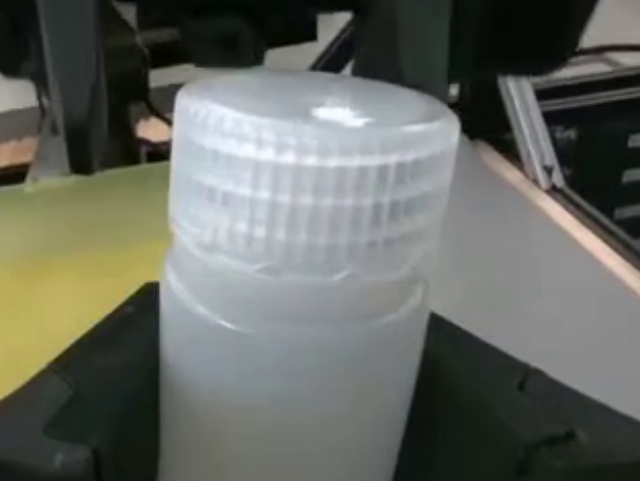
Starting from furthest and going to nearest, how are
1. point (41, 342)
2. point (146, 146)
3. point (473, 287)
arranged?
point (146, 146)
point (473, 287)
point (41, 342)

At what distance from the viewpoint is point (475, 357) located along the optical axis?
0.083 metres

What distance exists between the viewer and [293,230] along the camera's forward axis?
0.069 metres

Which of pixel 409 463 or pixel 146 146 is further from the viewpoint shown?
pixel 146 146

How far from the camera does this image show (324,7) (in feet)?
0.570

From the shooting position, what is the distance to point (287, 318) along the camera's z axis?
0.238 feet

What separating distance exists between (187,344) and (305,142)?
0.028 m

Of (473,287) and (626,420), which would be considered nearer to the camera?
(626,420)

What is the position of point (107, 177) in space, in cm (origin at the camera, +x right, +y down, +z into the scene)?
(-16.7, -4.9, 49.9)

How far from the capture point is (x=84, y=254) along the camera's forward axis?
1.673 feet

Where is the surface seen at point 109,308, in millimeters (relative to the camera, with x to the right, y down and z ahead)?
(-151, 49, 460)

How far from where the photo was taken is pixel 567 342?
432 mm

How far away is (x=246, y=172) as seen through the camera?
67 mm

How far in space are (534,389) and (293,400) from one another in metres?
0.025

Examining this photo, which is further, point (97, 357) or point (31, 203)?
point (31, 203)

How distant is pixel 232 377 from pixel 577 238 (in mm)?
492

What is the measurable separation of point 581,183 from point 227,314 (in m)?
0.716

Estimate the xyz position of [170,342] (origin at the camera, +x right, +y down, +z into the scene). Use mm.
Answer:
(-18, 12, 80)

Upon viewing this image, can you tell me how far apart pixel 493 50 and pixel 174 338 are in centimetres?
13.6

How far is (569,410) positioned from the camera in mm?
71

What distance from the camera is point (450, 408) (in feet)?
0.256

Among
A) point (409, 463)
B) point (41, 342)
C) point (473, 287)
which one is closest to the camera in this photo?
point (409, 463)

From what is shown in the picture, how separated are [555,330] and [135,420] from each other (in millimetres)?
403
